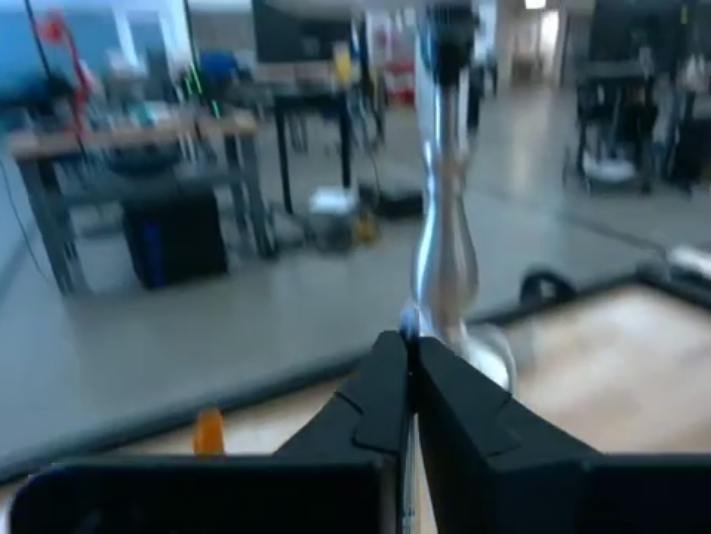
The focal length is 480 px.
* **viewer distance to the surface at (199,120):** 2.7 m
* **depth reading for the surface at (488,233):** 3.2 m
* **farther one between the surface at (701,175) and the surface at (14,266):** the surface at (701,175)
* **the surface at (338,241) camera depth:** 3.2 m
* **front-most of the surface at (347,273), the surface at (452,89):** the surface at (452,89)
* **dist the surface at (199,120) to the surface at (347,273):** 1.2 m
